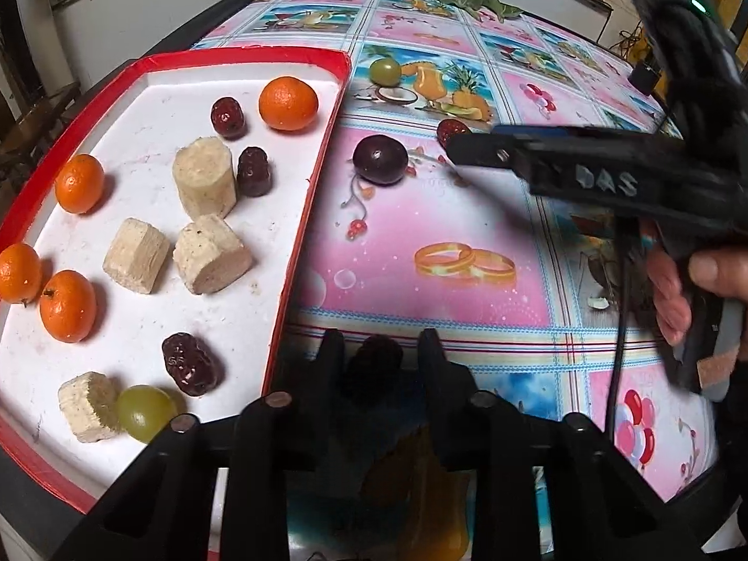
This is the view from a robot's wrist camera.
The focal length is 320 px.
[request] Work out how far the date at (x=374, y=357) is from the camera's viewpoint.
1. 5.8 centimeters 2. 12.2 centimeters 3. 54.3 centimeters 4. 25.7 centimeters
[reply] 2.
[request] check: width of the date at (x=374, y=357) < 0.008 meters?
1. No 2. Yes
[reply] 1.
